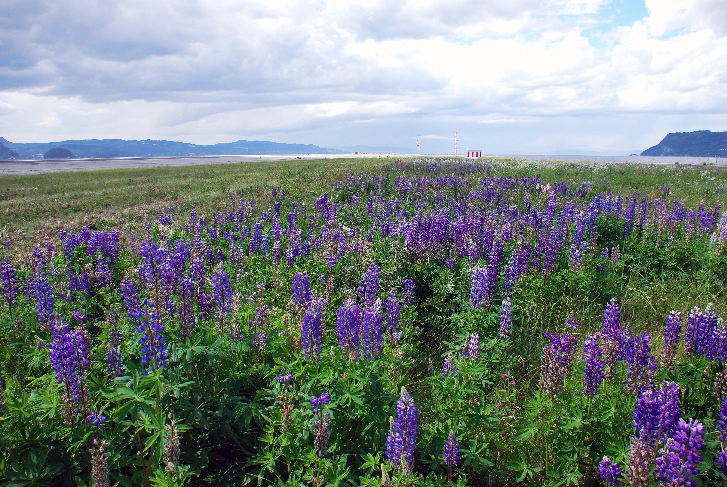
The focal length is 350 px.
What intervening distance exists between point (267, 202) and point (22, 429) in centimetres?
1071

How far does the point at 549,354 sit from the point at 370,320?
132cm

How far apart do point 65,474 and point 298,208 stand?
948 centimetres

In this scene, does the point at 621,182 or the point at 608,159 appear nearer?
the point at 621,182

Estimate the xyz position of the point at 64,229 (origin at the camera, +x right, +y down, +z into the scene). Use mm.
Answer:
(-7957, -378, 9273)

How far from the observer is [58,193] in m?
16.7

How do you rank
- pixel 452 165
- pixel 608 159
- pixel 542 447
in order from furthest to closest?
pixel 608 159
pixel 452 165
pixel 542 447

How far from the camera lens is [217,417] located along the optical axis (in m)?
2.63

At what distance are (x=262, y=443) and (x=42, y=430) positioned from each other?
1387 mm

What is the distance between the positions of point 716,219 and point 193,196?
54.2ft

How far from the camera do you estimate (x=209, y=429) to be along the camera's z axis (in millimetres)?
2441

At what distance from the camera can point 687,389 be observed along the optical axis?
244 cm

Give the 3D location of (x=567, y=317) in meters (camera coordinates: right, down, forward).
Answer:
(2.73, 0.99, 4.65)

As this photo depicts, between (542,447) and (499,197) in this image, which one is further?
(499,197)

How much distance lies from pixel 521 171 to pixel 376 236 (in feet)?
52.3

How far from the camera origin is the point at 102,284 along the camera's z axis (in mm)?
5379

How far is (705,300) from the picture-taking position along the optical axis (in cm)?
503

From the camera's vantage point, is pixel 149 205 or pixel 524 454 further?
pixel 149 205

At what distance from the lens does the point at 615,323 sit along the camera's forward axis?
2580 mm

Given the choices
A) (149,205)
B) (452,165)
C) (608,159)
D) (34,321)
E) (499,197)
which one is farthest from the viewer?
(608,159)

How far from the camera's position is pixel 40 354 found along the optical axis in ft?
10.0

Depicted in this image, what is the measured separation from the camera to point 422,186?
531 inches

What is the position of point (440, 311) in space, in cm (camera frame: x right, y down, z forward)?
(107, 95, 484)
